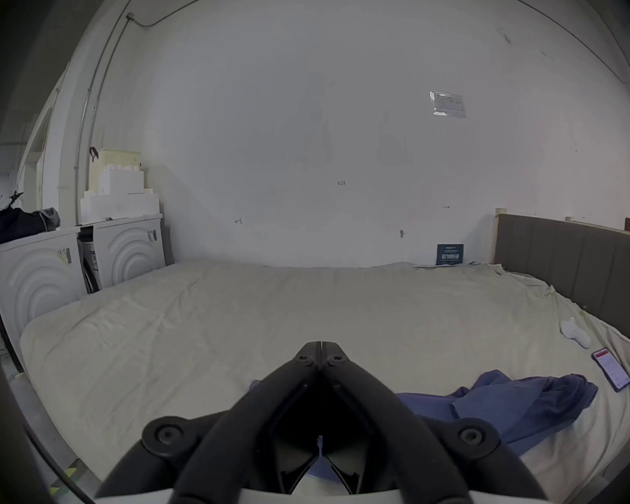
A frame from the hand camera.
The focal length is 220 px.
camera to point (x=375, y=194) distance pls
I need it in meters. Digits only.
1.152
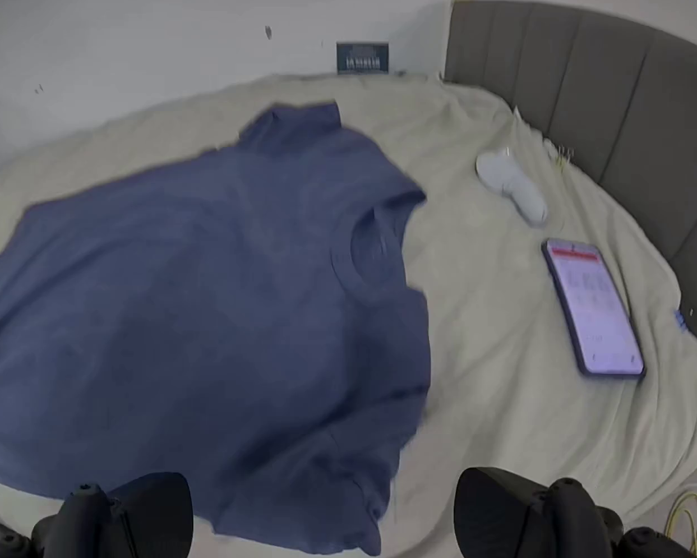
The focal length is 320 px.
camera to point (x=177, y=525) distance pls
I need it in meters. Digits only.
0.069
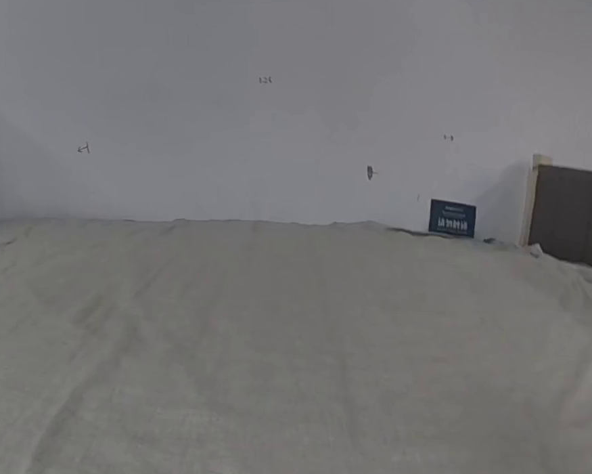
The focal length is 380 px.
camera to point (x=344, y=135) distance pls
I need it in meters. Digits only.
1.259
